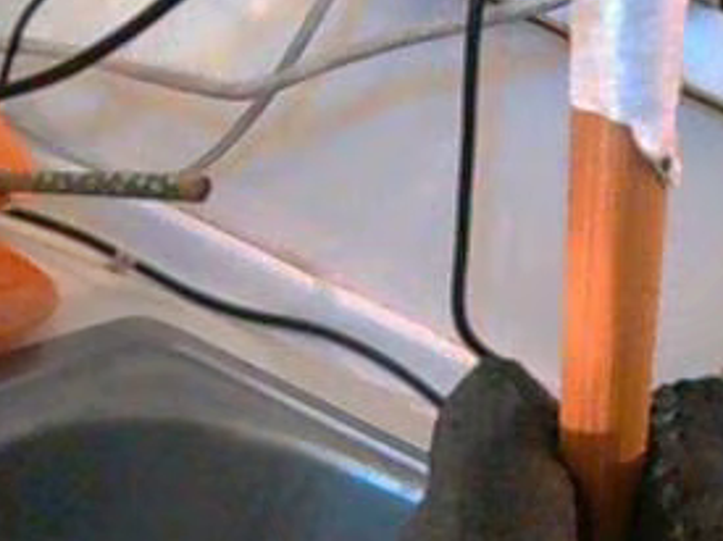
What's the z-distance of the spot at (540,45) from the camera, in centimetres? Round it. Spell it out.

Fifty centimetres

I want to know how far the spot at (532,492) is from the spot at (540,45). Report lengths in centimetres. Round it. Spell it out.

Forty-four centimetres

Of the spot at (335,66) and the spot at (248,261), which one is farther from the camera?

The spot at (248,261)

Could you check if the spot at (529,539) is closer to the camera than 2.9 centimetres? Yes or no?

No

